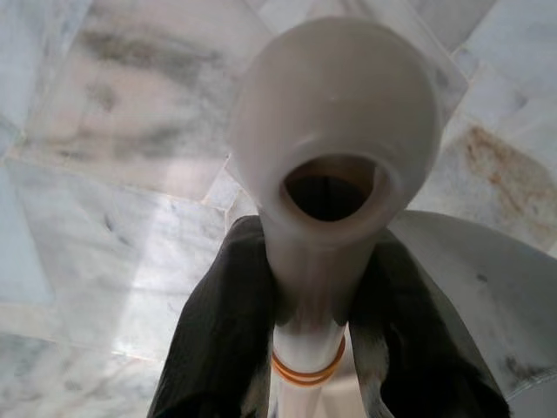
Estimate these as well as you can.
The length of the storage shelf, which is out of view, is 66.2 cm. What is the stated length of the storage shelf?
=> 66.2 cm
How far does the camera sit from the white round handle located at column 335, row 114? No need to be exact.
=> I'd say 60 mm.
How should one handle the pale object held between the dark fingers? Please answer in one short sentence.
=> Hold it firmly but gently around its narrower section so that it does not slip.
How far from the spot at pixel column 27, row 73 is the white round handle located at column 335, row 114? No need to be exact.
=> Just about 713 mm.
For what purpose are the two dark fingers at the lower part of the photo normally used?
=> Gripping and holding objects.
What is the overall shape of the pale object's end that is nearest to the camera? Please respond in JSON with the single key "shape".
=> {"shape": "rounded"}
